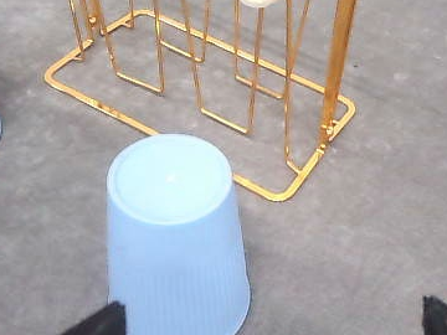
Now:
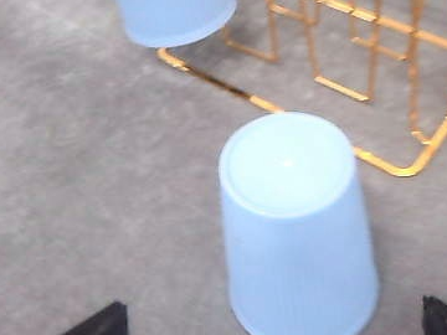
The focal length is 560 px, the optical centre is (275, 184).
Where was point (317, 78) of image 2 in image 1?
[201, 110]
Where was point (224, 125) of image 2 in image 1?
[109, 150]
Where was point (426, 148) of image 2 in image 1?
[297, 176]
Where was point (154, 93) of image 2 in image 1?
[38, 116]
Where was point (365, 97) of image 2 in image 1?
[245, 129]
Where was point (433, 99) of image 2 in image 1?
[304, 134]
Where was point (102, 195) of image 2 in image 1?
out of view
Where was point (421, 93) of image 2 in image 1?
[294, 129]
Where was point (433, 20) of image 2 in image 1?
[306, 66]
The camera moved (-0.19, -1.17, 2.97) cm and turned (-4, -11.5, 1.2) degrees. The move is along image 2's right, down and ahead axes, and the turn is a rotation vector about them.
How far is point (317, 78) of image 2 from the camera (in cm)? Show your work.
In image 1: (201, 110)
Lens distortion: small
Corrected for the turn = (201, 110) rotated by (4, 11.5, -1.2) degrees = (312, 71)
Shift in y = 71 - 78 = -7 px, too small to triangulate
Estimated depth ≈ 40.7 cm
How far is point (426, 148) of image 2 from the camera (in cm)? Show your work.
In image 1: (297, 176)
Lens distortion: small
Corrected for the turn = (297, 176) rotated by (4, 11.5, -1.2) degrees = (412, 134)
Shift in x = 412 - 426 = -14 px
Pixels from centre = 412 - 275 = 137 px
Depth = (focal length · move right - pixels from centre · move ahead) / shift = (560 · (-0.19) - 137 · 2.97) / (-14) = (-106.4 - 406.89) / (-14) = -513.29 / (-14) = 36.7 cm
